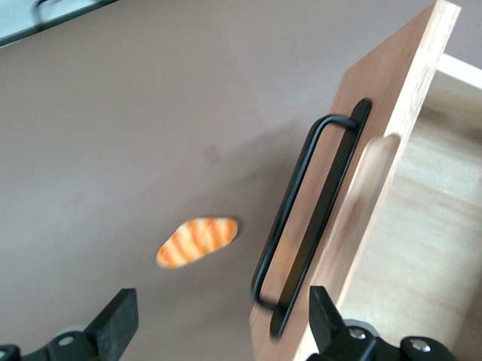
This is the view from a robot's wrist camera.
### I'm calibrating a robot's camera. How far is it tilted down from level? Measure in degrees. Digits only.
84

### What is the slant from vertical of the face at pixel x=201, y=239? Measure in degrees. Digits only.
80

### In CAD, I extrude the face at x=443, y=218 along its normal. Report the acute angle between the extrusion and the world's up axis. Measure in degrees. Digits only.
5

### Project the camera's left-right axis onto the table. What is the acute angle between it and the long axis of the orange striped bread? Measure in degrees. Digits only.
25

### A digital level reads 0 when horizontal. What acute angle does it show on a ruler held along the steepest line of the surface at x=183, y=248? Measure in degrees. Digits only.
13

